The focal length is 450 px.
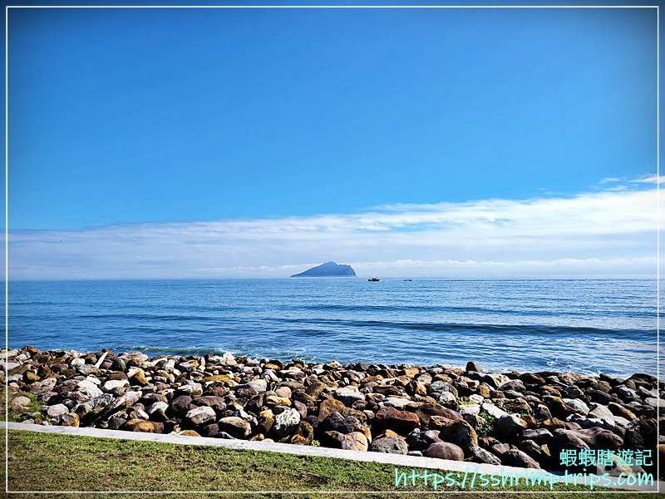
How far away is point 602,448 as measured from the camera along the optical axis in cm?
481

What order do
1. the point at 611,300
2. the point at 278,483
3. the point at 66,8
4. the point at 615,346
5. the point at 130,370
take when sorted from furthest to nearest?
the point at 611,300 → the point at 615,346 → the point at 130,370 → the point at 66,8 → the point at 278,483

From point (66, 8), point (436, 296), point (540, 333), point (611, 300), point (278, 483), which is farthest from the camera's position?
point (436, 296)

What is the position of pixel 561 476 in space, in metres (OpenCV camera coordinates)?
(1.95, 1.94, 3.87)

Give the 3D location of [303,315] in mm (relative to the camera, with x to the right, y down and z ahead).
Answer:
(-1343, 3095, 21297)

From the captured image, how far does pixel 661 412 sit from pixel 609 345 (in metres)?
10.6

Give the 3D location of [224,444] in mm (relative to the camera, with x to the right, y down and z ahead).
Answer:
(-1025, 1857, 4332)

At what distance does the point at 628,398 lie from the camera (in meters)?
7.85

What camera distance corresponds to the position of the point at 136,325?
20.3 meters

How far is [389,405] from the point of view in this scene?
6.46 m

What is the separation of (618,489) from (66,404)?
6875 millimetres

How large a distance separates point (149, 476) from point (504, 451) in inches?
142

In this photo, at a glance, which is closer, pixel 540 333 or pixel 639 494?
pixel 639 494

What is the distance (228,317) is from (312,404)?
1612 centimetres

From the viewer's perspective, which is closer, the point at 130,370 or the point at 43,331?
the point at 130,370

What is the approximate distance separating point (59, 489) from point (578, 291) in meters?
28.9

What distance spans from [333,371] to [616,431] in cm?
560

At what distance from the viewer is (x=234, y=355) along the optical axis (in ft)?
44.4

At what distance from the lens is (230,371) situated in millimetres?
10148

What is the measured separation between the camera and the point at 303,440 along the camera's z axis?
5.05 metres

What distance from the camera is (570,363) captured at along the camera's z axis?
493 inches

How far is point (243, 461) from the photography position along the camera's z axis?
3.95 metres

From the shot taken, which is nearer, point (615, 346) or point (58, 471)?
point (58, 471)
